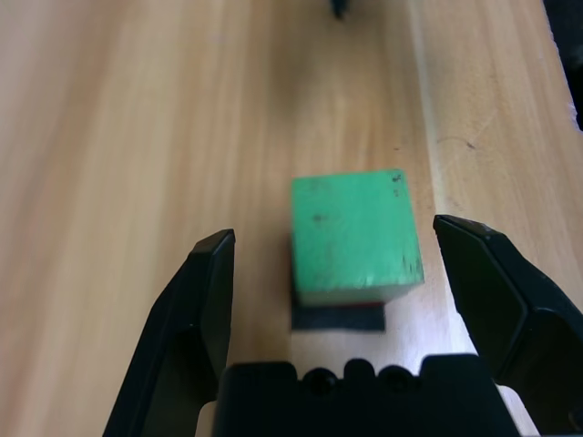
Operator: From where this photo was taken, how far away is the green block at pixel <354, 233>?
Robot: 131mm
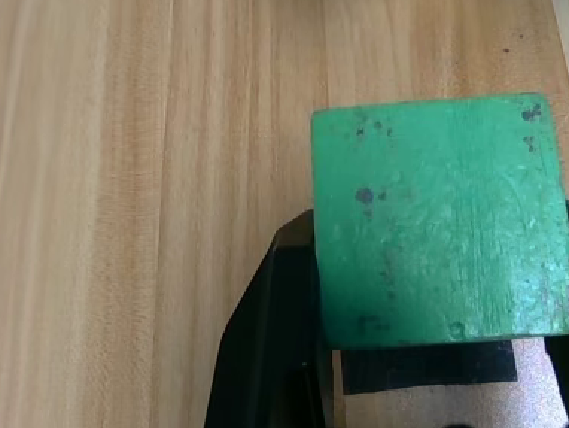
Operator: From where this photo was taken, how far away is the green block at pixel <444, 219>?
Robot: 100mm
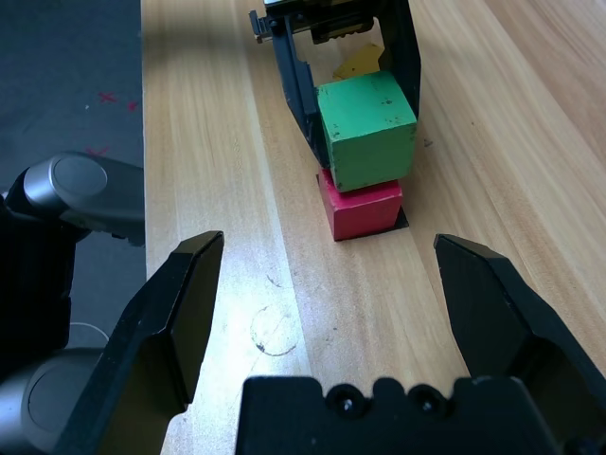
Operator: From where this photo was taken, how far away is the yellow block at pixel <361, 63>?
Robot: 260mm
